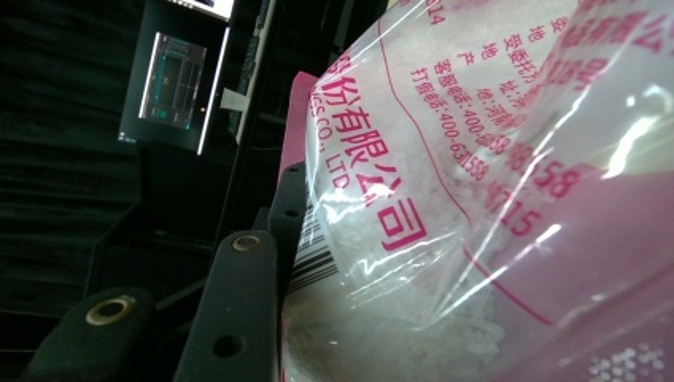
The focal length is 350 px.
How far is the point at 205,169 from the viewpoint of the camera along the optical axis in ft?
5.582

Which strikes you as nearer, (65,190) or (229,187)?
(229,187)

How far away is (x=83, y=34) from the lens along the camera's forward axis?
1704mm

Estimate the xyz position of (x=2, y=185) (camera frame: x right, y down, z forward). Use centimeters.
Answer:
(-170.4, -2.9, 174.7)

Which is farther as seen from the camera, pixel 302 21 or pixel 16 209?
pixel 16 209

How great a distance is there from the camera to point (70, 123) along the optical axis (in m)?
1.765

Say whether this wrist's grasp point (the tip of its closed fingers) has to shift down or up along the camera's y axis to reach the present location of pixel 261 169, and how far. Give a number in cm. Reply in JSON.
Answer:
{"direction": "up", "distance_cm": 10.8}

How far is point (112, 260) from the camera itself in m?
1.400

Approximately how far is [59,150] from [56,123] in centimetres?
13.8

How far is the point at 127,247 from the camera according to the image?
1.422 m

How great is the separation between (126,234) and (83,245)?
563mm

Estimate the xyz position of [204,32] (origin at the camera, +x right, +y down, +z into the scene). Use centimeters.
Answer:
(-60.9, -72.8, 157.8)

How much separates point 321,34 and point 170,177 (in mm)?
1042

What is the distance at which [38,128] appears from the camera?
1738mm

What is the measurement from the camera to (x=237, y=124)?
1.482 m

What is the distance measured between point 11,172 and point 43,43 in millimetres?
668

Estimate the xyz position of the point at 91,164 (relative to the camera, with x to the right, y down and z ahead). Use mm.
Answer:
(-1307, -141, 1824)

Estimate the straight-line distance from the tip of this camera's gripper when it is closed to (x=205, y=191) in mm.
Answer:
1773

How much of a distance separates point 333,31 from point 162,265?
3.844 feet

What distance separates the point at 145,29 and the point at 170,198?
0.788 metres

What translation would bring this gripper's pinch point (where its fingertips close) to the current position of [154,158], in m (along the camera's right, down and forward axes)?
(-0.880, -0.159, 1.533)

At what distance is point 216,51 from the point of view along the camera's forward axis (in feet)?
5.227

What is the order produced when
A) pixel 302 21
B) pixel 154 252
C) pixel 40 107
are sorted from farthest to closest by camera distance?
pixel 40 107 > pixel 154 252 > pixel 302 21

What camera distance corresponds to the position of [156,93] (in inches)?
61.24

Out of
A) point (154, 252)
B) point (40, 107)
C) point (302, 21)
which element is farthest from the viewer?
point (40, 107)

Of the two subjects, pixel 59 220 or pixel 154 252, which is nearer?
pixel 154 252
